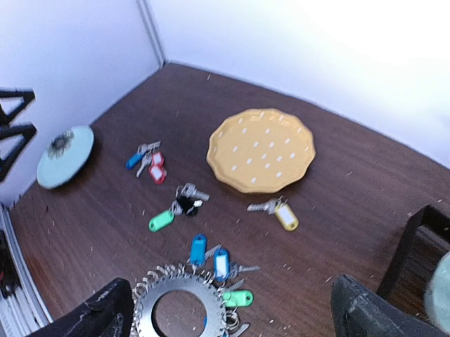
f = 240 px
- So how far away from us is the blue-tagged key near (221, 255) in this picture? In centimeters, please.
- The camera is 34.2 cm from the blue-tagged key near (221, 255).
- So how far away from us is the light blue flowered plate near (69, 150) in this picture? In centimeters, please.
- The camera is 53.6 cm from the light blue flowered plate near (69, 150).
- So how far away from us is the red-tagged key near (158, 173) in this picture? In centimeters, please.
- The camera is 45.1 cm from the red-tagged key near (158, 173).
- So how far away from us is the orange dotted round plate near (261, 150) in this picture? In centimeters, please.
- The camera is 44.1 cm from the orange dotted round plate near (261, 150).
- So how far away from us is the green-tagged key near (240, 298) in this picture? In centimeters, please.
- The camera is 30.2 cm from the green-tagged key near (240, 298).
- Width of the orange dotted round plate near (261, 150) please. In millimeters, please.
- Somewhere near 195 mm.
